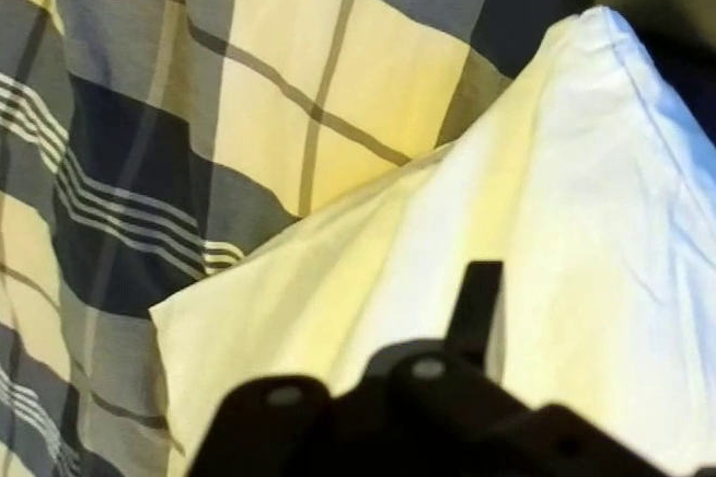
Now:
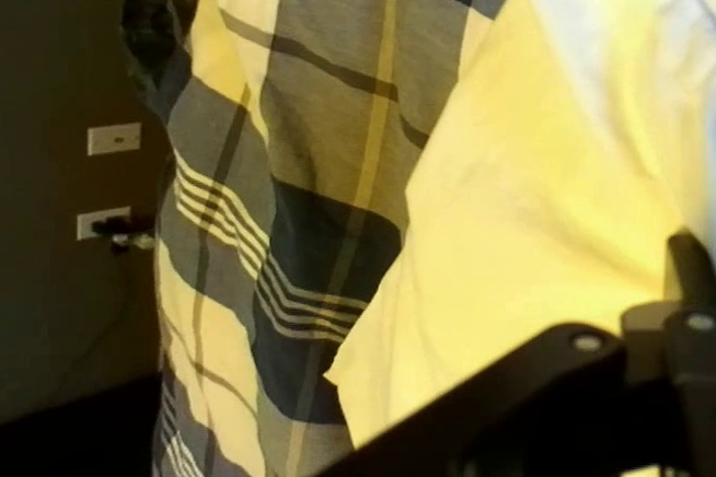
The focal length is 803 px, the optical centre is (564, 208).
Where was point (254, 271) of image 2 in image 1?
[53, 166]
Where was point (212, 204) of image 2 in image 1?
[14, 103]
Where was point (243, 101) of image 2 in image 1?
[45, 4]
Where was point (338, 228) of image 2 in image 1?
[131, 123]
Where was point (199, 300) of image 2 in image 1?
[1, 198]
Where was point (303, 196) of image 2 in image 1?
[98, 91]
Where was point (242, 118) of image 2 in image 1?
[44, 21]
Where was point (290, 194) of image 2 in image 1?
[86, 89]
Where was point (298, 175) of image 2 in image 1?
[93, 71]
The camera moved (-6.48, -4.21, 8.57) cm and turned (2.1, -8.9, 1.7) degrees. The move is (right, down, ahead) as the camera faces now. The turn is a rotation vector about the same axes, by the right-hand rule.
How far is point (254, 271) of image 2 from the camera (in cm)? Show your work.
Same point in image 1: (53, 166)
Lens distortion: small
Without the rotation = (53, 166) rotated by (-2.1, 8.9, -1.7) degrees = (214, 210)
Shift in y = 210 - 271 = -61 px
Pixels from centre = 210 - 208 = 2 px
Depth = (focal length * move down - pixels from centre * move ahead) / shift = (803 * (-4.21) - 2 * 8.57) / (-61) = (-3380.63 - 17.14) / (-61) = -3397.77 / (-61) = 55.7 cm
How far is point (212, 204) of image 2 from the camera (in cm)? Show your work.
Same point in image 1: (14, 103)
Lens distortion: small
Without the rotation = (14, 103) rotated by (-2.1, 8.9, -1.7) degrees = (180, 154)
Shift in y = 154 - 204 = -50 px
Pixels from centre = 154 - 208 = -54 px
Depth = (focal length * move down - pixels from centre * move ahead) / shift = (803 * (-4.21) - (-54) * 8.57) / (-50) = (-3380.63 - (-462.78)) / (-50) = -2917.85 / (-50) = 58.4 cm
